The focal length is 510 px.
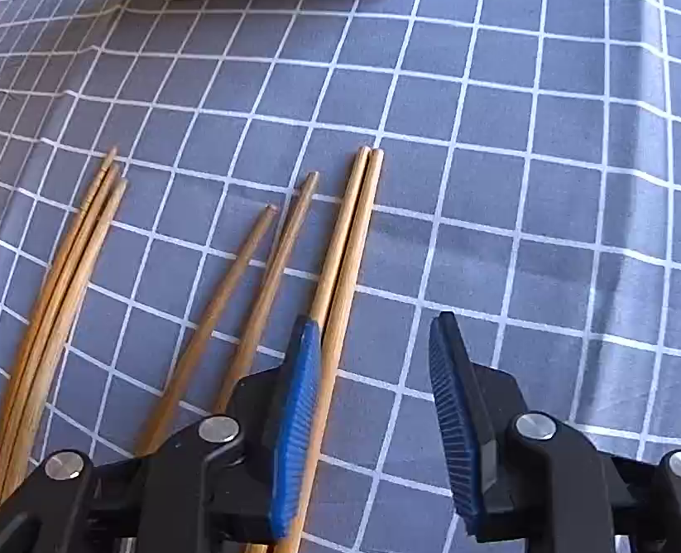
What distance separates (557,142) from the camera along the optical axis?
0.505 feet

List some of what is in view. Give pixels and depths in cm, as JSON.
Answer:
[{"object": "checked tablecloth", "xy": [621, 161], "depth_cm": 14.7}]

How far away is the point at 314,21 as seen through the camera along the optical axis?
193 millimetres

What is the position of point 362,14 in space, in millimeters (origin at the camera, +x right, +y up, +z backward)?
(8, 106, -187)

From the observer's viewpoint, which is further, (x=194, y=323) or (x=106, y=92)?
(x=106, y=92)

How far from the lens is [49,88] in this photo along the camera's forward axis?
0.230m

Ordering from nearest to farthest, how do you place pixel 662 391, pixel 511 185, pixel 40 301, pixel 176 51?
pixel 662 391 → pixel 511 185 → pixel 40 301 → pixel 176 51

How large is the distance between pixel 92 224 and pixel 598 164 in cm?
19.3

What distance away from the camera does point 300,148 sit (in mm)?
178

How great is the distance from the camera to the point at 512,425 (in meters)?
0.077

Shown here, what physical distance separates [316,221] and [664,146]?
4.82 inches

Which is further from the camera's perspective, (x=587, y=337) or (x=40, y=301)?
(x=40, y=301)

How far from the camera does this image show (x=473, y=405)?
0.276 feet

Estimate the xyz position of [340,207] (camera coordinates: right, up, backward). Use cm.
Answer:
(0.0, 2.3, -16.9)

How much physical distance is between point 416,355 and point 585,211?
0.228 ft

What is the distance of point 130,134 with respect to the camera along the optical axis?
202mm

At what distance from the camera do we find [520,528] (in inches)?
2.56
